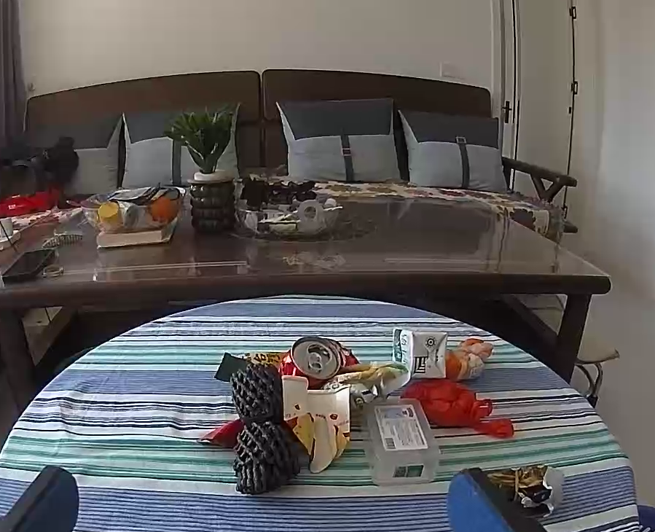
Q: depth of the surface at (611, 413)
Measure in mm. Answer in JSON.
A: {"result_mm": 1160}
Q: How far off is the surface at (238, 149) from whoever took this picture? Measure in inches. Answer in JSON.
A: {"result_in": 86.1}
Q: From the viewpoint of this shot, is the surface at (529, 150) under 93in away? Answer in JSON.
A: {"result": false}
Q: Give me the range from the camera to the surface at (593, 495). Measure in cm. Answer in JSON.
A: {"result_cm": 33.2}
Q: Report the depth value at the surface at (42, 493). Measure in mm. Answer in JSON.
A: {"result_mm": 76}
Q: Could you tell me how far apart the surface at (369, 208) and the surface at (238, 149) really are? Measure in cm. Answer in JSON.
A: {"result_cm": 116.8}
